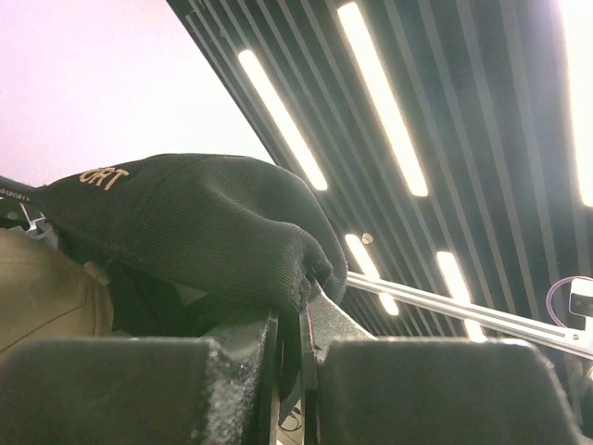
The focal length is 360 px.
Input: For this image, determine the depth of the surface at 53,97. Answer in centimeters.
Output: 60 cm
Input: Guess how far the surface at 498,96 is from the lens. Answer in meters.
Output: 1.86 m
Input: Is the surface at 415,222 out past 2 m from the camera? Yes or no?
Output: yes
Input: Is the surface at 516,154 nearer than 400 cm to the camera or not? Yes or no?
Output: yes
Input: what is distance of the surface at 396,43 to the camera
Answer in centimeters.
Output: 190 cm
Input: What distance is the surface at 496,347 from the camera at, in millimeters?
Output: 34 mm
